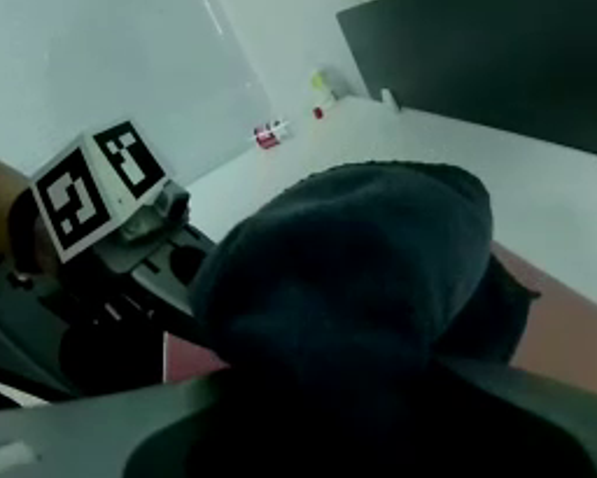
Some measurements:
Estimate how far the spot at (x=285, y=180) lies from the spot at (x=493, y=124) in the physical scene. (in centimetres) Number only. 42.0
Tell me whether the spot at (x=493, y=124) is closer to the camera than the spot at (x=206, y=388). no
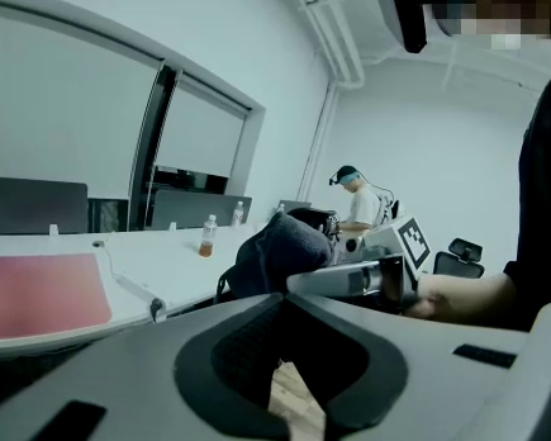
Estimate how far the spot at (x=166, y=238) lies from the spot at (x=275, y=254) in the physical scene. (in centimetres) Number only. 80.3
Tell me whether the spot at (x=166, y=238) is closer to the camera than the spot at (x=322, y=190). yes
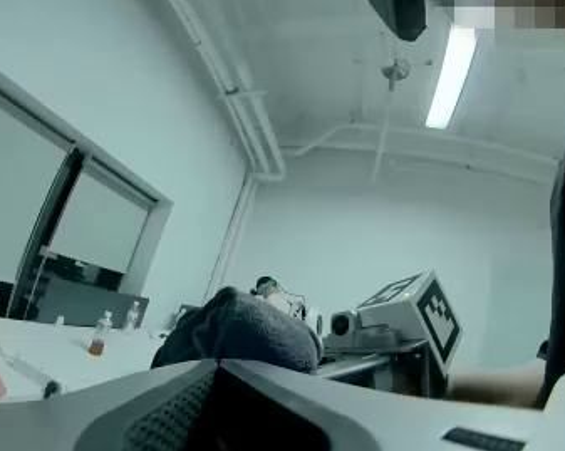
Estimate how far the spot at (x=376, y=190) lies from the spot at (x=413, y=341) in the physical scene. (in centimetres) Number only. 263.3
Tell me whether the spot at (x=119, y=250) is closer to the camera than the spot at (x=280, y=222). yes
